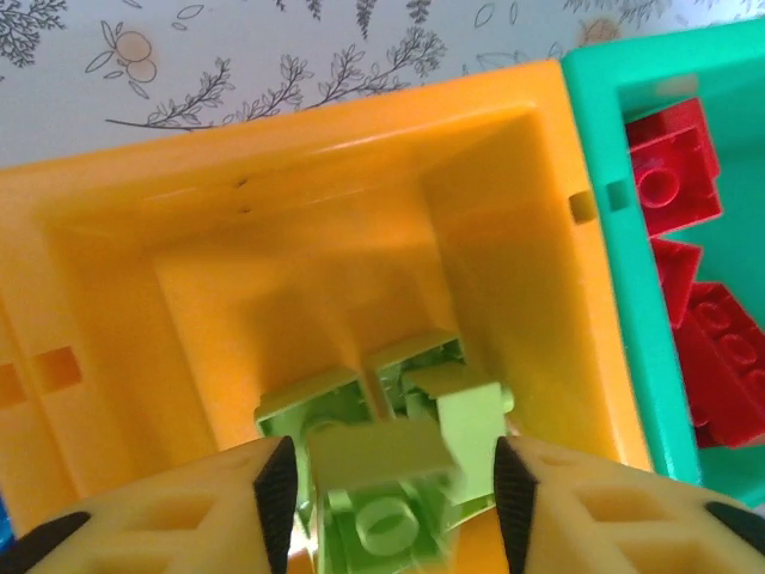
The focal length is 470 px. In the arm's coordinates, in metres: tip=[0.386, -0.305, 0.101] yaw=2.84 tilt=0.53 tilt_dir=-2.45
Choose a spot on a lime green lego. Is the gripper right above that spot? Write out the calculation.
Lime green lego: at (386, 477)
Going straight down, the gripper lands at: (357, 414)
Gap right in the picture ≈ 0.000 m
Gap up in the picture ≈ -0.006 m
Picture right, in the arm's axes = (cos(yaw), sin(yaw)) = (cos(2.84), sin(2.84)) = (-0.955, 0.297)
Picture up, in the arm's axes = (-sin(yaw), cos(yaw)) = (-0.297, -0.955)
Move = gap right * picture right + gap up * picture up = 0.000 * (-0.955, 0.297) + (-0.006) * (-0.297, -0.955) = (0.002, 0.006) m
Goal = tip + move = (0.386, -0.305) + (0.002, 0.006) = (0.388, -0.299) m
Length of the move = sqrt(0.002^2 + 0.006^2) = 0.006 m
Lined up (within 0.02 m)? 0.006 < 0.02, so yes
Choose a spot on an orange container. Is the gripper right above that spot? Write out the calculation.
Orange container: at (187, 275)
Going straight down, the gripper lands at: (357, 414)
Gap right in the picture ≈ -0.046 m
Gap up in the picture ≈ 0.038 m
Picture right, in the arm's axes = (cos(yaw), sin(yaw)) = (cos(2.84), sin(2.84)) = (-0.955, 0.297)
Picture up, in the arm's axes = (-sin(yaw), cos(yaw)) = (-0.297, -0.955)
Move = gap right * picture right + gap up * picture up = -0.046 * (-0.955, 0.297) + 0.038 * (-0.297, -0.955) = (0.033, -0.050) m
Goal = tip + move = (0.386, -0.305) + (0.033, -0.050) = (0.419, -0.355) m
Length of the move = sqrt(0.033^2 + (-0.050)^2) = 0.060 m
Lined up (within 0.02 m)? 0.060 >= 0.02, so no
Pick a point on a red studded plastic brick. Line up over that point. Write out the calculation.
Red studded plastic brick: at (718, 340)
Going straight down, the gripper lands at: (357, 414)
Gap right in the picture ≈ 0.147 m
Gap up in the picture ≈ 0.010 m
Picture right, in the arm's axes = (cos(yaw), sin(yaw)) = (cos(2.84), sin(2.84)) = (-0.955, 0.297)
Picture up, in the arm's axes = (-sin(yaw), cos(yaw)) = (-0.297, -0.955)
Move = gap right * picture right + gap up * picture up = 0.147 * (-0.955, 0.297) + 0.010 * (-0.297, -0.955) = (-0.143, 0.034) m
Goal = tip + move = (0.386, -0.305) + (-0.143, 0.034) = (0.243, -0.271) m
Length of the move = sqrt((-0.143)^2 + 0.034^2) = 0.147 m
Lined up to begin with (within 0.02 m)? 0.147 >= 0.02, so no
